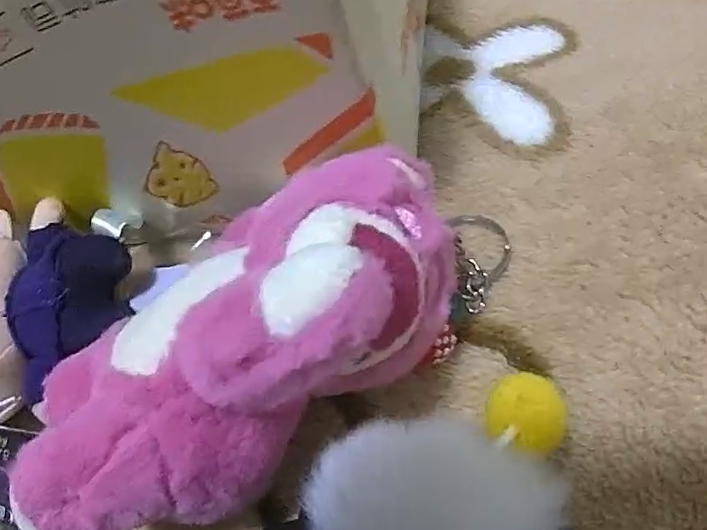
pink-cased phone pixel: No pink-cased phone in view
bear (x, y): (257, 354)
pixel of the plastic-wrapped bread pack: Not in this picture
